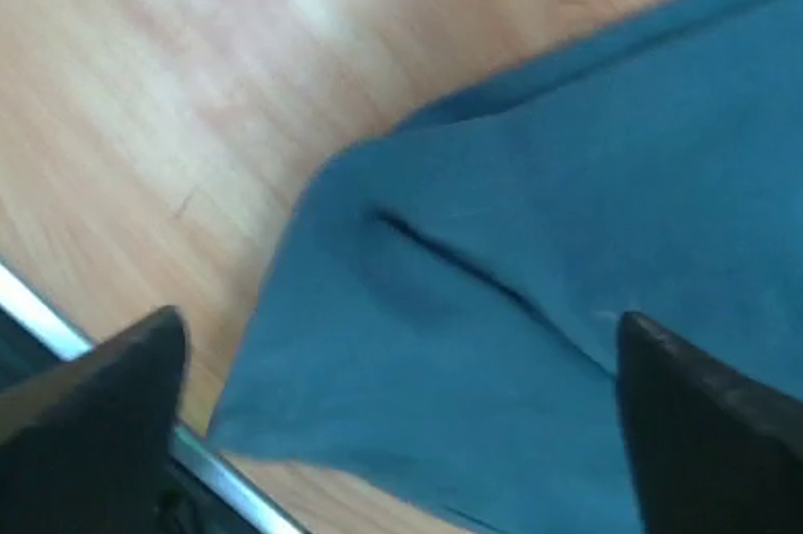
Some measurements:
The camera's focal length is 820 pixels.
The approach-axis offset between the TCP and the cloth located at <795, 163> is 80 mm.
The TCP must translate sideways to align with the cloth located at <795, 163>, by 110 mm right.
